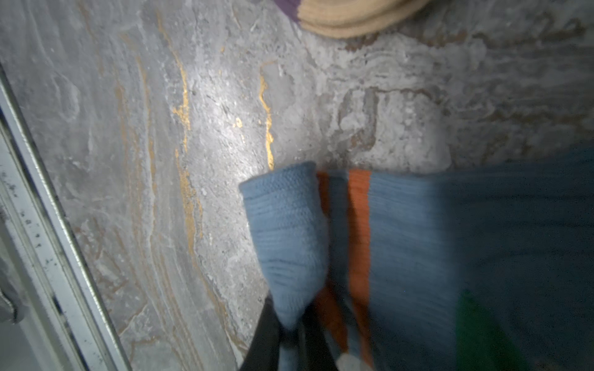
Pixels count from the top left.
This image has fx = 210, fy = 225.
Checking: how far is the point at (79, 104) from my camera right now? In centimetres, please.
12.4 cm
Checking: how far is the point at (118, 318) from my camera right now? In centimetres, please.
15.0 cm
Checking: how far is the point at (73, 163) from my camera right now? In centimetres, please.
13.3 cm
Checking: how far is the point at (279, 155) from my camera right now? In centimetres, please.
10.3 cm
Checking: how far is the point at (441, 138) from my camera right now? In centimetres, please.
8.7 cm
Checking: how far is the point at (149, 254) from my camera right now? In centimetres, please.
13.3 cm
